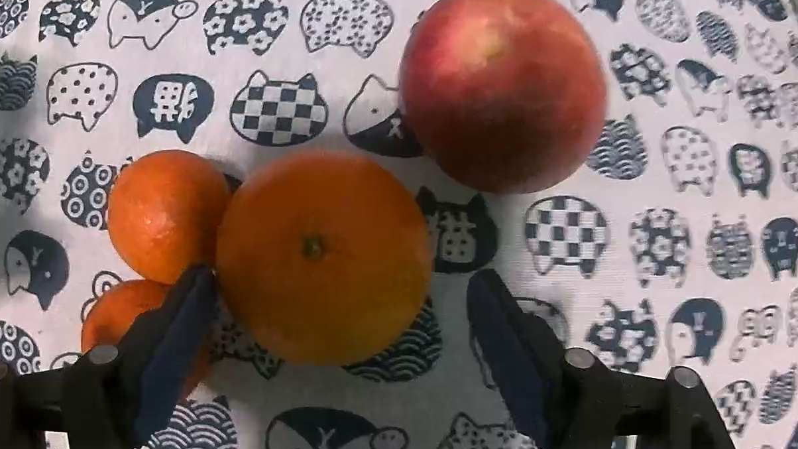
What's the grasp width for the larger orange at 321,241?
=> 6.0 cm.
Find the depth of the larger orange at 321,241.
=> 10.0 cm.
